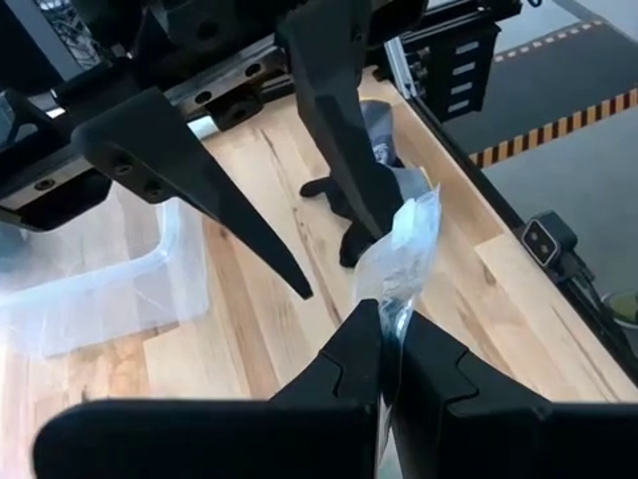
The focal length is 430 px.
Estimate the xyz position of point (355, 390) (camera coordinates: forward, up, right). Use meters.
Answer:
(0.061, -0.021, 0.005)

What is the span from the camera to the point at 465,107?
0.846 metres

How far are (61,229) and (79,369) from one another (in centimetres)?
22.1

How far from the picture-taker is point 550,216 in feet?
1.469

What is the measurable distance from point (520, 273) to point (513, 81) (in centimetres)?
148.6

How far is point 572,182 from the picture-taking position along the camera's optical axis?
1406 mm

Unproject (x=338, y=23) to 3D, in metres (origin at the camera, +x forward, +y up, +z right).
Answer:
(0.136, 0.068, 0.006)

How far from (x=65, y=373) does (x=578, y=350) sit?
0.557 meters

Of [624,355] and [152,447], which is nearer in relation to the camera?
[152,447]

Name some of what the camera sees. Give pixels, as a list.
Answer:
- clear plastic bag (400,253)

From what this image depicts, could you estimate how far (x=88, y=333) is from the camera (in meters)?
0.489

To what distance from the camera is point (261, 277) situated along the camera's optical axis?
52.8 centimetres

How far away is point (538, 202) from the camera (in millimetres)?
1384

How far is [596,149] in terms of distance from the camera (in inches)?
57.66

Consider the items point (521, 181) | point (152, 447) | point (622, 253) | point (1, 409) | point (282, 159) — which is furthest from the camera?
point (521, 181)

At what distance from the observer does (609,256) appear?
1.239m

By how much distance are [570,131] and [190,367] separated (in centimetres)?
157.1
